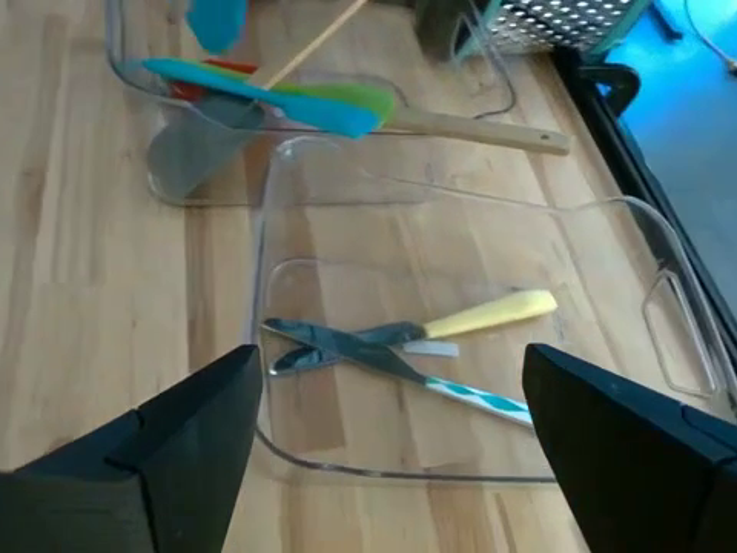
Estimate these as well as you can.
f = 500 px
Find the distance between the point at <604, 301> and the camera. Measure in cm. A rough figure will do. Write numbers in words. forty-one centimetres
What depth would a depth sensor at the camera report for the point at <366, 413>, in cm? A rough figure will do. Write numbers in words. thirty-one centimetres
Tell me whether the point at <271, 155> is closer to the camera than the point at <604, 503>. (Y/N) N
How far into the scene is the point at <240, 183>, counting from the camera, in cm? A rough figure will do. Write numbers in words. thirty-seven centimetres
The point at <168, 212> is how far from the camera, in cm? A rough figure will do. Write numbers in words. thirty-four centimetres
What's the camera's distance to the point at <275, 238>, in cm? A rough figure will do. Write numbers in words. thirty-five centimetres
